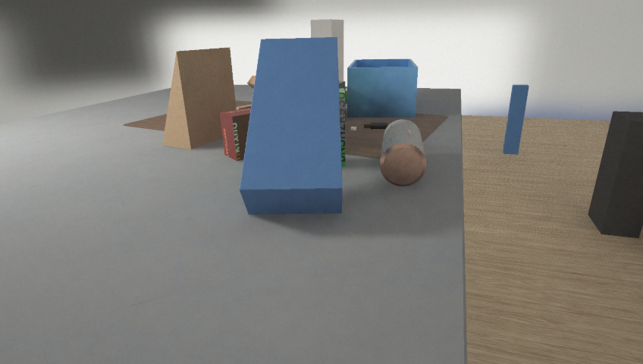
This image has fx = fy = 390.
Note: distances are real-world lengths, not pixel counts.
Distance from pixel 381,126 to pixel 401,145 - 28.9 cm
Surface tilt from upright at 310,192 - 32°
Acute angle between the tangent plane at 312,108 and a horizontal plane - 35°
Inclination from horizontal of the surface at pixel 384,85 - 90°
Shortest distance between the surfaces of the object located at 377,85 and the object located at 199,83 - 23.7 cm
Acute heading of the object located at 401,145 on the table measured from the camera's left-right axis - 80°
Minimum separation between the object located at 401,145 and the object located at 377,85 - 25.5 cm
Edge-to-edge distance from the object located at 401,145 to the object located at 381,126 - 15.2 cm
